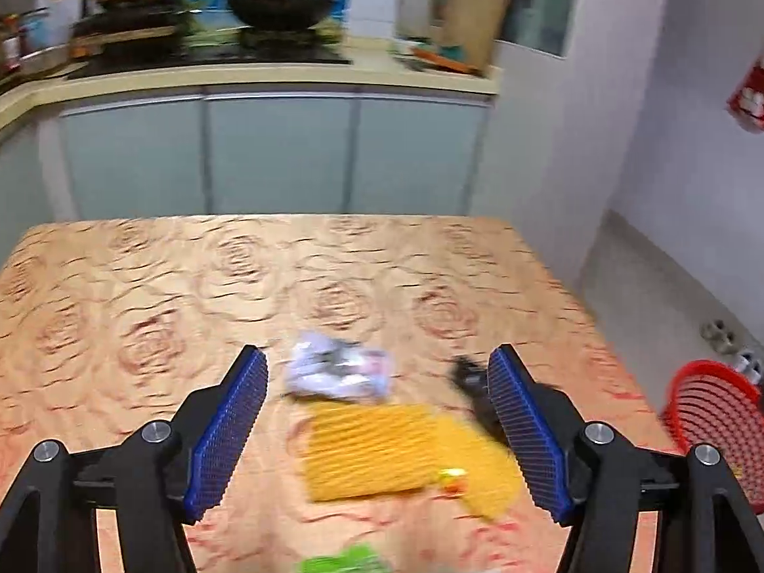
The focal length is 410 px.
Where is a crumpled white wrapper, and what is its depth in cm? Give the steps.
Pixel: (339, 368)
Edge pixels: (288, 362), (391, 372)
Apparent span = sqrt((391 - 288)^2 + (372 - 362)^2) = 103 px
Real span: about 7.2 cm
Depth = focal length * real span / apparent span = 410 * 7.2 / 103 = 28.7 cm
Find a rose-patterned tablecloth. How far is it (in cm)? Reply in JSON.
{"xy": [113, 316], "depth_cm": 30.6}
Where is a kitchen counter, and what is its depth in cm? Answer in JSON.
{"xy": [270, 76], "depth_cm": 83.0}
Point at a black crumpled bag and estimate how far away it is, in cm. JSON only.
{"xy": [467, 378], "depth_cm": 29.1}
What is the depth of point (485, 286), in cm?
41.3
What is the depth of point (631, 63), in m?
0.781
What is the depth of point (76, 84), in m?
0.665
